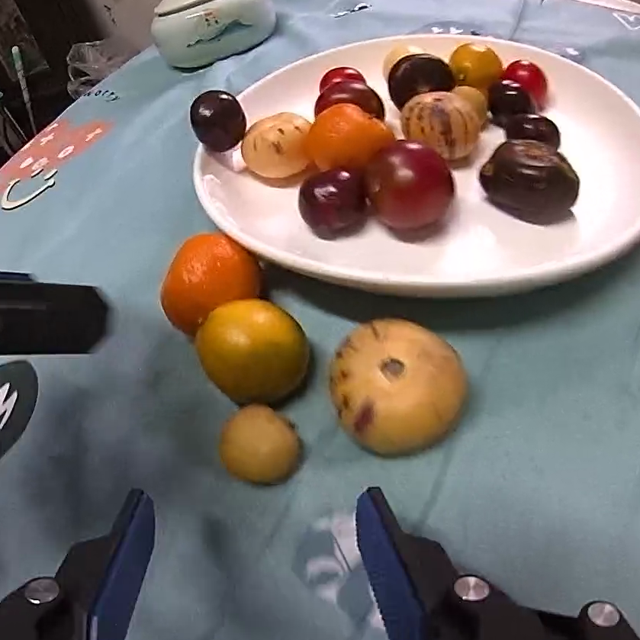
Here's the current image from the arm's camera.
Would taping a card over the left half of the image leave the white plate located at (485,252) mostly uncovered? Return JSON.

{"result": "yes"}

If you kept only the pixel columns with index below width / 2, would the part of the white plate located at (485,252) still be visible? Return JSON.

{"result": "no"}

